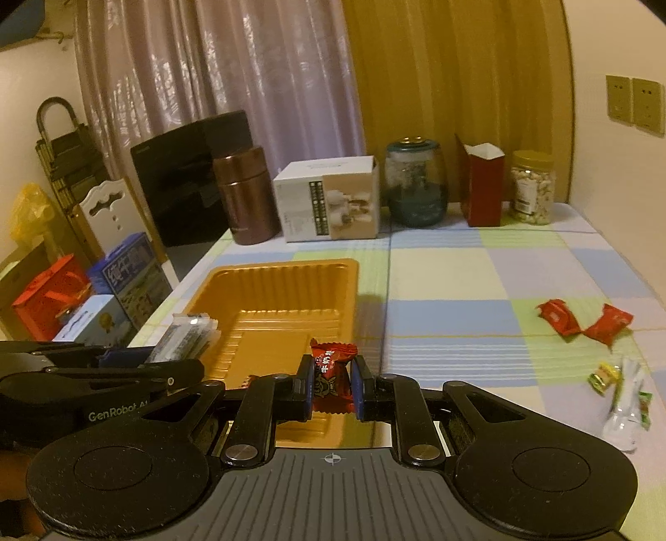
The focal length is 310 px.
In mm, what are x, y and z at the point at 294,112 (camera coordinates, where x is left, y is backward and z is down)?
(178, -1362, -869)

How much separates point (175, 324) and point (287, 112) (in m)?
1.456

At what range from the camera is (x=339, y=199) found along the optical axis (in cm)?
54.2

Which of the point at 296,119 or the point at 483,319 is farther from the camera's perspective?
the point at 296,119

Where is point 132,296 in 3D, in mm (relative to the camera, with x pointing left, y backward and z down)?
(594, -799, 25)

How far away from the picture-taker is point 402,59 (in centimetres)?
49.6

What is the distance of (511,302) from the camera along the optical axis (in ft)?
1.214

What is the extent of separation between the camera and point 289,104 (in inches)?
52.65

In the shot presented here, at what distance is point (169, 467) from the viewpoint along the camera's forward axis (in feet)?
0.156

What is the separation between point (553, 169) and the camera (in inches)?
18.33

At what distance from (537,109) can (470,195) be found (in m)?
0.295

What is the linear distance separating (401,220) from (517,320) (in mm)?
315

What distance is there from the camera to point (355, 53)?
19.84 inches

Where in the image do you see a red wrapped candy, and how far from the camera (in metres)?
[333, 362], 0.135 metres

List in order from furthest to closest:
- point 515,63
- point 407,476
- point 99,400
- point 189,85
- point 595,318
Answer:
point 189,85 > point 515,63 > point 595,318 > point 99,400 > point 407,476

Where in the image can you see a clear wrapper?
(624, 400)

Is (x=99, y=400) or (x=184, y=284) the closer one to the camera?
(x=99, y=400)

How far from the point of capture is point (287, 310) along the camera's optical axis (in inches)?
17.17

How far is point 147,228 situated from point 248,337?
4.320 feet
